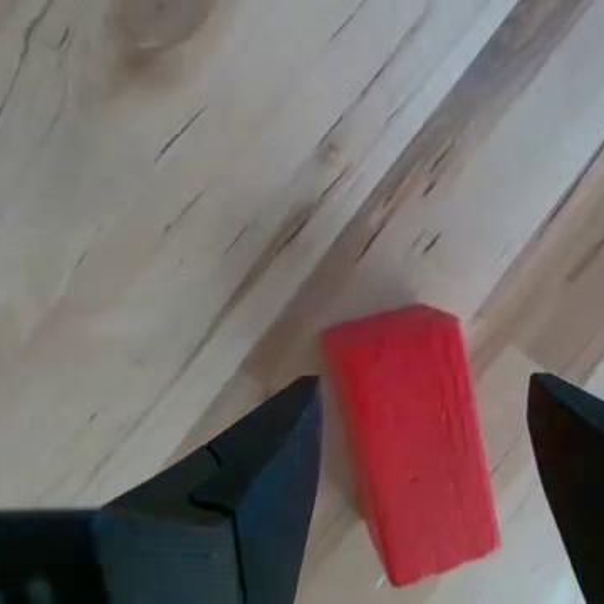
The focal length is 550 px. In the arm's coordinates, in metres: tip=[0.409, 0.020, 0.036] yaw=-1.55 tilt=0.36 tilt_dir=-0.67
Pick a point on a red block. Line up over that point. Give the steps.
Red block: pixel (411, 440)
Going straight down, the gripper lands at: (413, 381)
Offset right in the picture ~ 0.000 m
Offset up in the picture ~ -0.013 m
Picture right, in the arm's axes = (cos(yaw), sin(yaw)) = (cos(-1.55), sin(-1.55)) = (0.021, -1.000)
Picture up, in the arm's axes = (-sin(yaw), cos(yaw)) = (1.000, 0.021)
Move = offset right * picture right + offset up * picture up = 0.000 * (0.021, -1.000) + (-0.013) * (1.000, 0.021) = (-0.013, 0.000) m
Goal = tip + move = (0.409, 0.020) + (-0.013, 0.000) = (0.396, 0.020) m
Distance to move = sqrt((-0.013)**2 + 0.000**2) = 0.013 m
Lined up before the move (within 0.02 m)? 0.013 < 0.02, so yes
